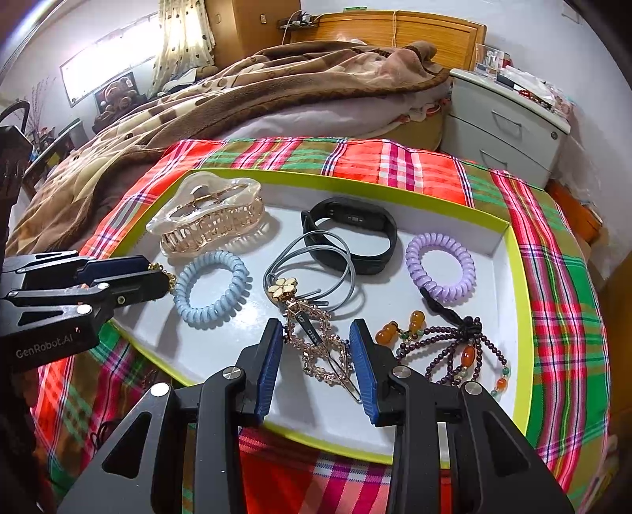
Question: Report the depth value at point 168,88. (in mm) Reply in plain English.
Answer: Looks like 1441 mm.

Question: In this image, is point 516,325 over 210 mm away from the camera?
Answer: no

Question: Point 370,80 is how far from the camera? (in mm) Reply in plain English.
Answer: Roughly 505 mm.

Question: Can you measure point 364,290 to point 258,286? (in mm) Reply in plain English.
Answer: It's about 66 mm.

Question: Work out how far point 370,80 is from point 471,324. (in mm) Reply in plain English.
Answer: About 666 mm, straight-line.

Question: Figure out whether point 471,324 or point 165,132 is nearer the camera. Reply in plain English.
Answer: Point 471,324.

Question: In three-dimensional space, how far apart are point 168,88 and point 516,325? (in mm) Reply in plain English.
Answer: ~2530 mm

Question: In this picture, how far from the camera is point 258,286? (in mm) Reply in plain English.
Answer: About 152 mm.

